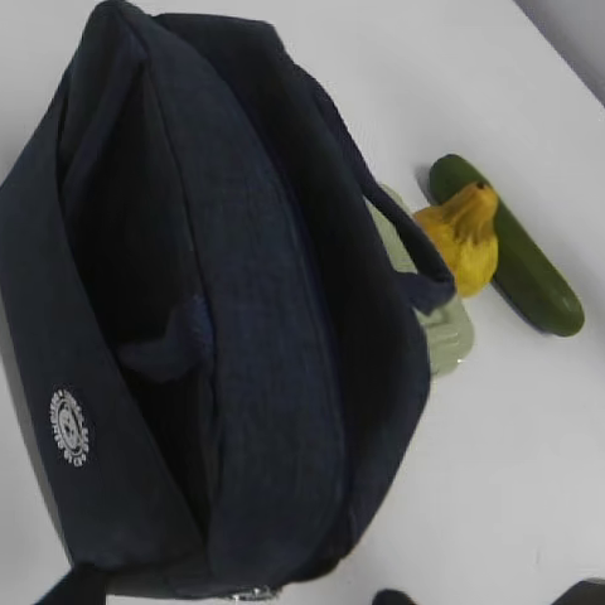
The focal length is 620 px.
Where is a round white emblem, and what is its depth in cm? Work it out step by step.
Location: (69, 427)
Edge pixels: (56, 390), (82, 466)
Span in the image = sqrt((82 - 56)^2 + (466 - 390)^2) = 80 px
Real span ≈ 3.7 cm
Distance = focal length * real span / span in the image = 620 * 3.7 / 80 = 28.7 cm
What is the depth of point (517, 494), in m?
0.444
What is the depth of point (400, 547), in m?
0.396
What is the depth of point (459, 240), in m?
0.481
